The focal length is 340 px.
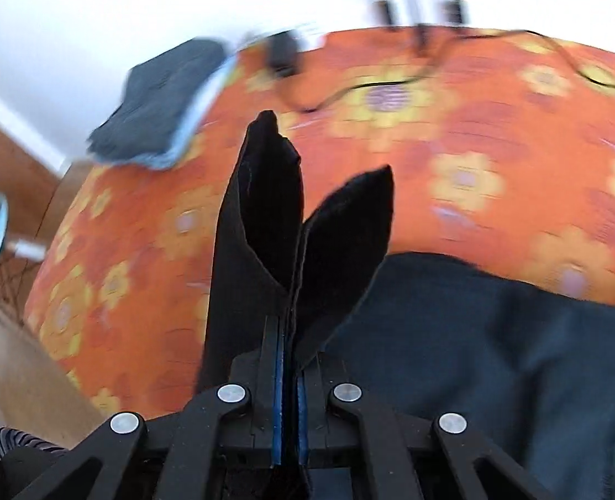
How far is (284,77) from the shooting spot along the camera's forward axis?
0.443 meters

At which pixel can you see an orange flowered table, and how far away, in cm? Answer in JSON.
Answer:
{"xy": [502, 139], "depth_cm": 29.2}

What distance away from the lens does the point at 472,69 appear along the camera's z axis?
1.126 ft

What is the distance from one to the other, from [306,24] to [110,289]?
491 millimetres

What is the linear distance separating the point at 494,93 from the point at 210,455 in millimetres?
413

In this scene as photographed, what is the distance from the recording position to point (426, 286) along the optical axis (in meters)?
0.240

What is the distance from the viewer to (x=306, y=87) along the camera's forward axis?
41.9cm

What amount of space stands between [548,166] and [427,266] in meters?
0.173

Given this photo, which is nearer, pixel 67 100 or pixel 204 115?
pixel 204 115

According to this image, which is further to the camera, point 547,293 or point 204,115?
point 204,115

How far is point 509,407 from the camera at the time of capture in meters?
0.193

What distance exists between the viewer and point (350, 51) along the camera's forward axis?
1.404 ft

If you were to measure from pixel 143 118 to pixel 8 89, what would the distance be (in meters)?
1.107

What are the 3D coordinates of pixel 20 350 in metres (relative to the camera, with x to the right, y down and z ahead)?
(-1.212, 0.448, 1.027)

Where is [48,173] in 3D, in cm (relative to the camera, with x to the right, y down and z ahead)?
(-132.1, -38.6, 135.2)

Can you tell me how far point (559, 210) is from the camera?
0.244m

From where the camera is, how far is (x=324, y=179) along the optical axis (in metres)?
0.340

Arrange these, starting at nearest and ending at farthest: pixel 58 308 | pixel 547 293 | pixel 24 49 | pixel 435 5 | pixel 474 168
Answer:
pixel 547 293 → pixel 474 168 → pixel 435 5 → pixel 58 308 → pixel 24 49
